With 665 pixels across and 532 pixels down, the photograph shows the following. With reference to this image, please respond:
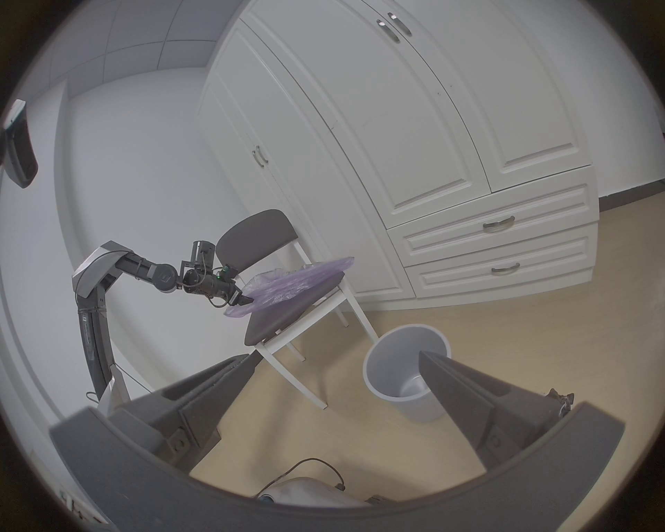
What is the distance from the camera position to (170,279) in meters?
0.306

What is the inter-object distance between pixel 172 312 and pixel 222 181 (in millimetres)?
909

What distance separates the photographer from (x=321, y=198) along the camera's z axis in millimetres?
769

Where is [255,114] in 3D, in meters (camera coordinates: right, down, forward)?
(-0.371, -0.733, 0.662)

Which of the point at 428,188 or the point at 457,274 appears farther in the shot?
the point at 457,274

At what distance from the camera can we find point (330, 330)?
1089 millimetres

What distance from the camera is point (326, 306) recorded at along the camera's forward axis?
578 millimetres

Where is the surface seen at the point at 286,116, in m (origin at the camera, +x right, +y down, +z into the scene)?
(-0.191, -0.630, 0.608)

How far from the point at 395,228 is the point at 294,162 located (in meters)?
0.522

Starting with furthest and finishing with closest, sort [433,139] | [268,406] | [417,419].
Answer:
[268,406] > [433,139] > [417,419]

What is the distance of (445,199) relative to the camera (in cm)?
51.1

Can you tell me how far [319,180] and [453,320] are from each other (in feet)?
2.695

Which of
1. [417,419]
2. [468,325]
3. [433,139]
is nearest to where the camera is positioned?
[417,419]

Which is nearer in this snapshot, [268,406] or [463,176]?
[463,176]

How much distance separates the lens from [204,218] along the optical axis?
3.232 ft

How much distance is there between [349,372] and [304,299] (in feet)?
1.489

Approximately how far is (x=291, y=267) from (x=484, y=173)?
44.03 inches

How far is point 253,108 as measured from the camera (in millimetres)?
647

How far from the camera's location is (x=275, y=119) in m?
0.639

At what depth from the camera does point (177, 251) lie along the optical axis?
882mm

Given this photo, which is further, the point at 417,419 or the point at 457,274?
the point at 457,274

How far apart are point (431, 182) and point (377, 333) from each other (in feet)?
2.308

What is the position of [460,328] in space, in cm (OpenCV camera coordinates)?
(50.8, 24.7, 59.9)
